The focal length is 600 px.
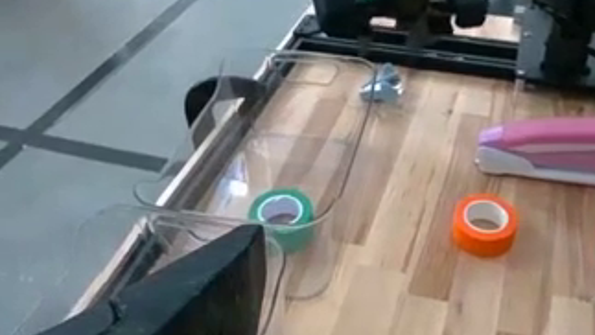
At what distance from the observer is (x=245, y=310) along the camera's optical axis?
9.5 centimetres

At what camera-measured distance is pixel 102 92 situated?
98.29 inches

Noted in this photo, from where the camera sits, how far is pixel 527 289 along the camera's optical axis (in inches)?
20.23

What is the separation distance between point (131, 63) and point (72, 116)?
40.3cm

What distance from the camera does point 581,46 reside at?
28.00 inches

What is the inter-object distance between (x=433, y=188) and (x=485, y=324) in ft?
0.580

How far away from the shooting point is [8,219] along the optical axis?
1961 millimetres

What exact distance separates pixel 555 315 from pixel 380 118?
1.080 feet

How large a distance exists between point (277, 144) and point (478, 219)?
0.257m

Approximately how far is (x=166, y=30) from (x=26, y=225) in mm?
1268

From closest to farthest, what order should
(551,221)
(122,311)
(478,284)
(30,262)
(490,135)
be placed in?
1. (122,311)
2. (478,284)
3. (551,221)
4. (490,135)
5. (30,262)

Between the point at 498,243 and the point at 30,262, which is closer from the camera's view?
the point at 498,243

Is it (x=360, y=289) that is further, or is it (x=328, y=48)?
(x=328, y=48)

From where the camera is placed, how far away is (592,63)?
73.9 centimetres

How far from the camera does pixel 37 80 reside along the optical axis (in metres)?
2.620

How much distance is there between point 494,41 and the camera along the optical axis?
0.825m

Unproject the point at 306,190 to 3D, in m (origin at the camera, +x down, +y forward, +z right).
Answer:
(0.024, 0.645, 0.012)

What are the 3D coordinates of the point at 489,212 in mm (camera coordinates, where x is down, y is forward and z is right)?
(44, 563, 187)

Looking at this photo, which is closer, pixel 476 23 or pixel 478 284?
pixel 478 284

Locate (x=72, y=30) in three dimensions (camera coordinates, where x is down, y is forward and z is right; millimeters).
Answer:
(-644, 2952, -1035)

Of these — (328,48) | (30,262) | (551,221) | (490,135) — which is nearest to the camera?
(551,221)

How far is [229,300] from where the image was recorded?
8.8cm

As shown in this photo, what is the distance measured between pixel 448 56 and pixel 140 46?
2.185 meters
